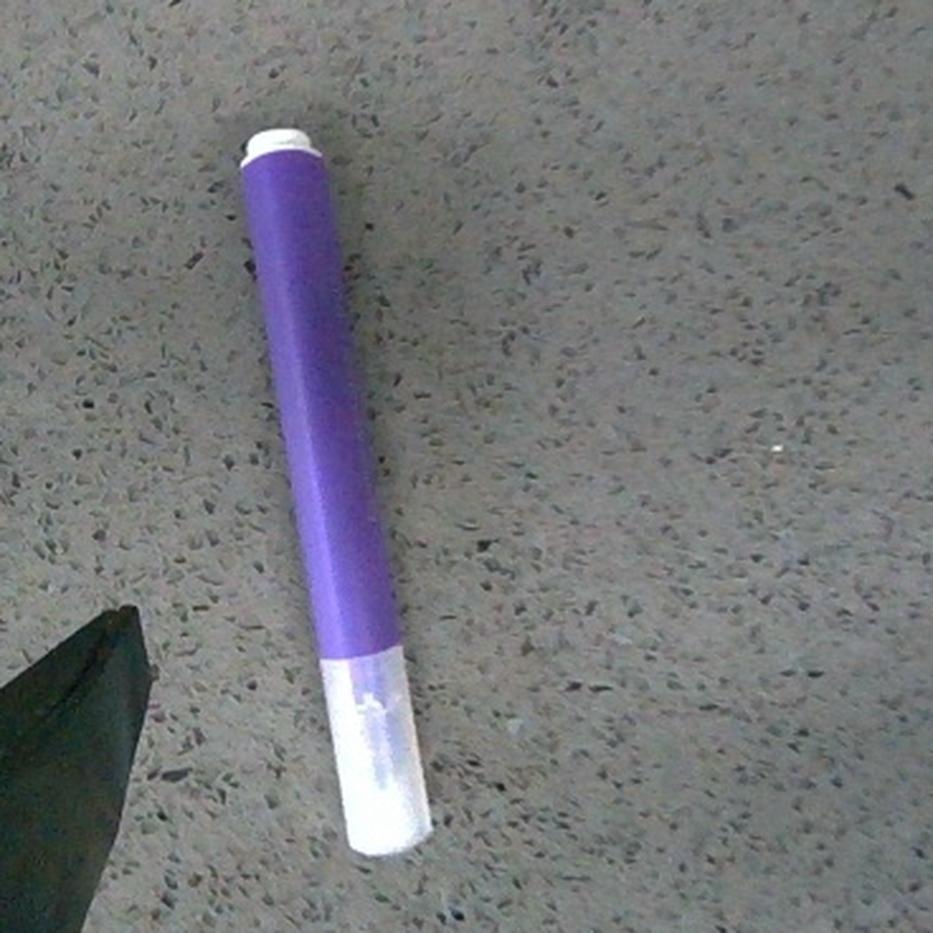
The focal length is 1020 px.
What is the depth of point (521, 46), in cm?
20.2
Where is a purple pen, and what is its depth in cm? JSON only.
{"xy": [287, 183], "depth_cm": 18.5}
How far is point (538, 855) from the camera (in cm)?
18.9
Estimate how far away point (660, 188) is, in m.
0.201
